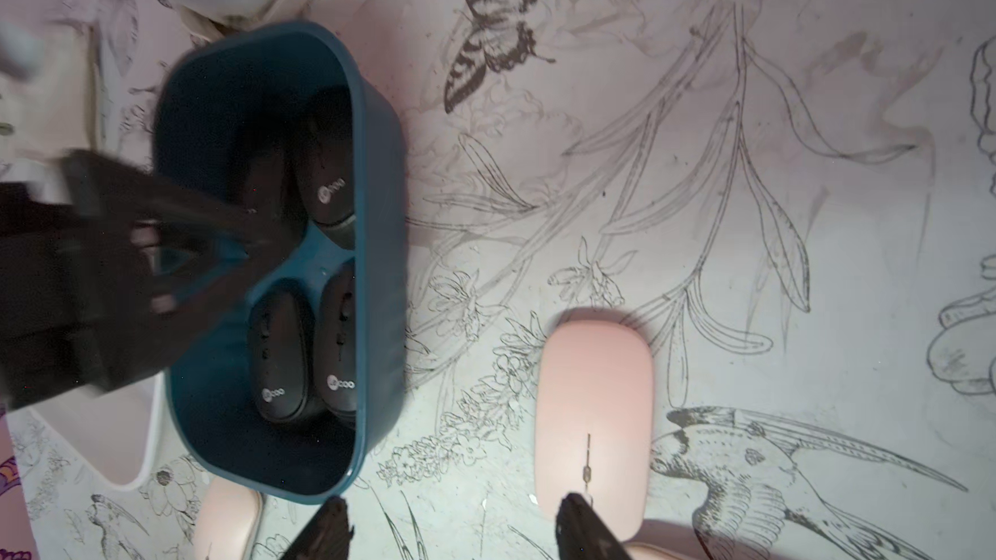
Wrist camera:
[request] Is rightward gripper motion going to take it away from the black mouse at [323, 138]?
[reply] yes
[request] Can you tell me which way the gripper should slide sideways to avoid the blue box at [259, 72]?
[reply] right
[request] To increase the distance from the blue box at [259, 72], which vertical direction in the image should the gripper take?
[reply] down
